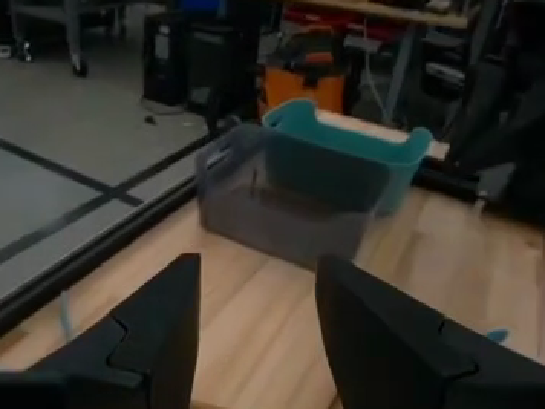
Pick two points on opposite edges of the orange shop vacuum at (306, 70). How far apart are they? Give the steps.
Physical span: about 43.3 cm
Edges: (265, 72), (346, 69)
Apparent span = sqrt((346 - 265)^2 + (72 - 69)^2) = 81 px
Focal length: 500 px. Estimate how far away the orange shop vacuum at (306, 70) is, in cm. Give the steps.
Distance from the camera = focal length * physical span / apparent span = 500 * 43.3 / 81 = 267.3 cm
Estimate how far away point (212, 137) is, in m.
2.770
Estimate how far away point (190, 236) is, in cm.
54.9
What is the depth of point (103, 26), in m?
4.353
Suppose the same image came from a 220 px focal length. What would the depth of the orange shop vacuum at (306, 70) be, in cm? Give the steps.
Distance from the camera = focal length * physical span / apparent span = 220 * 43.3 / 81 = 117.6 cm
